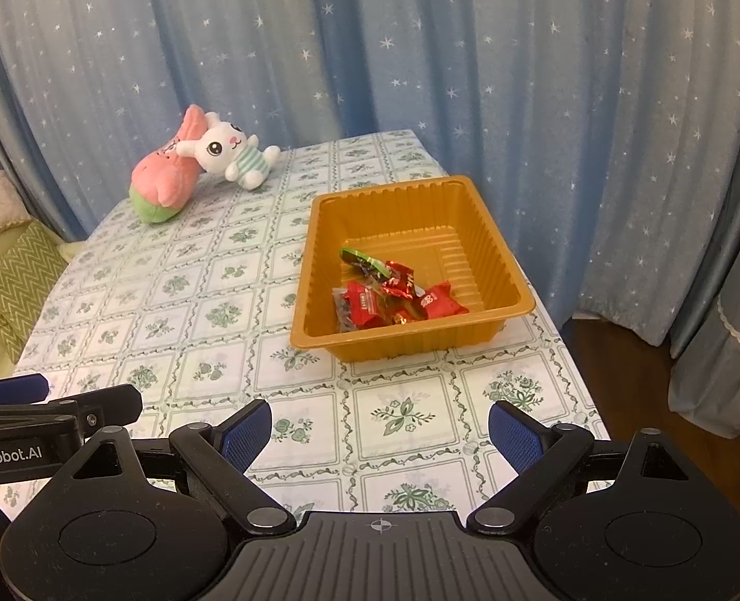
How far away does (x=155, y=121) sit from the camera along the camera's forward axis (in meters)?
0.91

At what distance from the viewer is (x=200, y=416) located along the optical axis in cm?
35.2

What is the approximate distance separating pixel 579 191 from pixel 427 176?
1.633 feet

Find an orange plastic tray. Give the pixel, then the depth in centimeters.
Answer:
(495, 244), 37.7 centimeters

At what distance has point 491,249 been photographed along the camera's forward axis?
15.18 inches

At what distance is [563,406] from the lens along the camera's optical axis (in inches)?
11.76

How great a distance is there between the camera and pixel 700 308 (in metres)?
0.89

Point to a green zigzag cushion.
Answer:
(13, 286)

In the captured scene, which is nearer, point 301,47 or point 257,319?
point 257,319

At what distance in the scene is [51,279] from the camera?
1061 mm

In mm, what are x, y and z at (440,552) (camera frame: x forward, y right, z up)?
(48, 10, -37)

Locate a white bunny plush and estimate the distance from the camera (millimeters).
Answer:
(231, 156), 661 millimeters

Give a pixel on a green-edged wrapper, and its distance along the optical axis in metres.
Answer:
[358, 260], 0.445 metres

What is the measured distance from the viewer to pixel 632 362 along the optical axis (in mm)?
1117

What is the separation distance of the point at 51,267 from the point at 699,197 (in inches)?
82.84

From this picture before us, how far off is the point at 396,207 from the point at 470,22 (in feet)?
1.85

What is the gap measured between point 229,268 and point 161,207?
0.846 ft

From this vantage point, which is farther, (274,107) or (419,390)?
(274,107)

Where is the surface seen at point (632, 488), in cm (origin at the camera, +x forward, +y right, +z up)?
(5.5, 5.0, -3.5)

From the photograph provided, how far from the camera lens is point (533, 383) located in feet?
1.06

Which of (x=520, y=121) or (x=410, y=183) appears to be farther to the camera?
(x=520, y=121)
